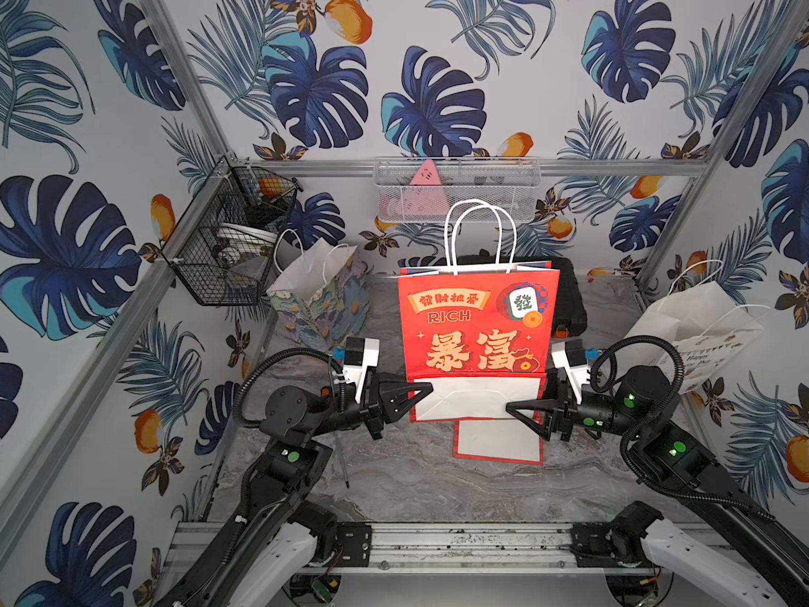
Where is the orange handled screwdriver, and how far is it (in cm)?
(338, 439), 90.6 cm
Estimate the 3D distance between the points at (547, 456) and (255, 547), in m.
0.631
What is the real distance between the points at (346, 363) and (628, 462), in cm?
42.1
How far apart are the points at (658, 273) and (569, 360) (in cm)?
83.7
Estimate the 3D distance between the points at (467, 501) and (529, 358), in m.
0.435
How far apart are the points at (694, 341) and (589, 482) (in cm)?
37.9
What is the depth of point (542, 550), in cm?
77.3
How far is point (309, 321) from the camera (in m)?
0.888
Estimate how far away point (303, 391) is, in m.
0.499
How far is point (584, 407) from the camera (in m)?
0.573
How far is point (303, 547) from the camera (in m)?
0.615
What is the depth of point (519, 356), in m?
0.555
